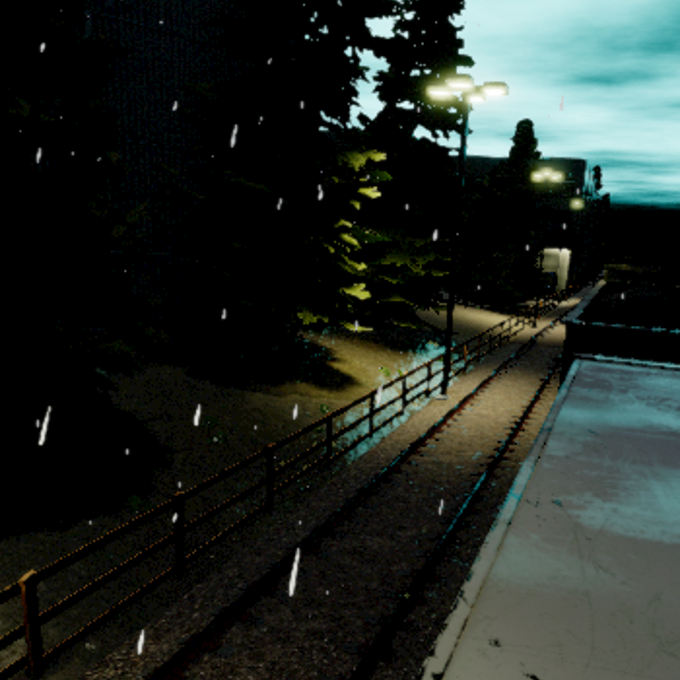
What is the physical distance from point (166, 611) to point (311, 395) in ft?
32.4

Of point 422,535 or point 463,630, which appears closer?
point 463,630

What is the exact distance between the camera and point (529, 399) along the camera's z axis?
69.4 feet

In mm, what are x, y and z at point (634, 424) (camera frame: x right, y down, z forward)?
(1983, 573, 3934)

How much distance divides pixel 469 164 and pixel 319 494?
6891 centimetres

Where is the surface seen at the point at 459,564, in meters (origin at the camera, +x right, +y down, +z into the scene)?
(2.01, 3.76, 9.87)

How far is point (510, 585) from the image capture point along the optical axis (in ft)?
6.47

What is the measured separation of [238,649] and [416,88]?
23.9m

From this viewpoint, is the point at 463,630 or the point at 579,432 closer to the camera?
the point at 463,630

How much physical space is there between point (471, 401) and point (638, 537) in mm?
18657

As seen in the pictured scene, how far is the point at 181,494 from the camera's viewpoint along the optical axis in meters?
9.56

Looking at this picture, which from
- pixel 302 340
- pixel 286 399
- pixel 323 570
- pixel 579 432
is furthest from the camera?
pixel 302 340

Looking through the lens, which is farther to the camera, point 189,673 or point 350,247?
point 350,247

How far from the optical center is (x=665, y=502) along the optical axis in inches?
105

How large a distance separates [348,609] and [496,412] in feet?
38.8

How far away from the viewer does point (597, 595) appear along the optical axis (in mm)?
1912

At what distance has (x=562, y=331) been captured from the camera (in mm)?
39542

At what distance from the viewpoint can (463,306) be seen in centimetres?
4786

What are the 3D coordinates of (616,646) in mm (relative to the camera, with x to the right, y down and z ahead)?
(807, 893, 1652)

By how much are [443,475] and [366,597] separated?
5393mm

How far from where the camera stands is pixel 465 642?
5.52 ft

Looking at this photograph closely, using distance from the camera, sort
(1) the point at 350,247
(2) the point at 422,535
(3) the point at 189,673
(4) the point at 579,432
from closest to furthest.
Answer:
(4) the point at 579,432 < (3) the point at 189,673 < (2) the point at 422,535 < (1) the point at 350,247

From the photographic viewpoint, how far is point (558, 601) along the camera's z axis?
6.17ft
